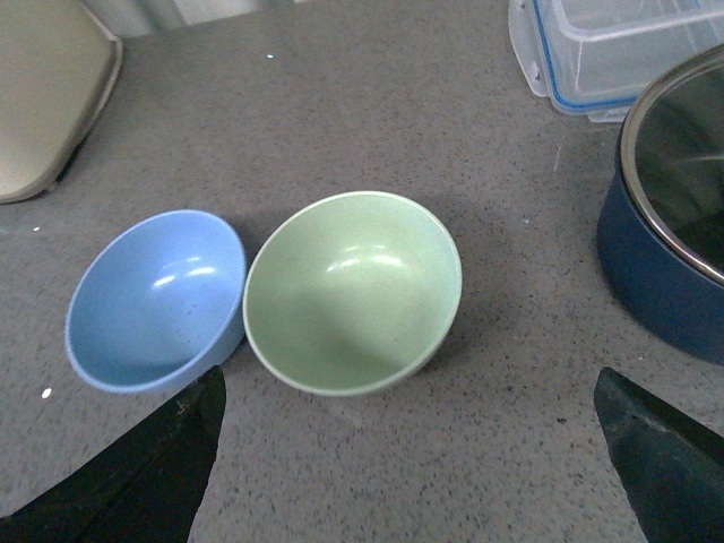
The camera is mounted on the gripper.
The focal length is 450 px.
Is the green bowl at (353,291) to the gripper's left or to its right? I'm going with left.
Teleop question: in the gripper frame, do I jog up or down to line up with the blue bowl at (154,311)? In the gripper's frame, the vertical direction toward the blue bowl at (154,311) is down.
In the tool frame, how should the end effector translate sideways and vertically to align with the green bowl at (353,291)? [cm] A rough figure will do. Shift 1 centimeter to the left and 10 centimeters down.
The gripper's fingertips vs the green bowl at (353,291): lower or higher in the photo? The gripper's fingertips are lower in the photo.
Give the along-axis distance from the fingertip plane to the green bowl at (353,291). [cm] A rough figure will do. The green bowl at (353,291): 20 centimeters.
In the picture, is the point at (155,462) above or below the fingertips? In the picture, the point at (155,462) is below the fingertips.
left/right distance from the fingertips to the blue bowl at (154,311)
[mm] From here, 166 millimeters to the left.
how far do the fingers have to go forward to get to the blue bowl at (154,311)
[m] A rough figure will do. About 0.20 meters, forward only.
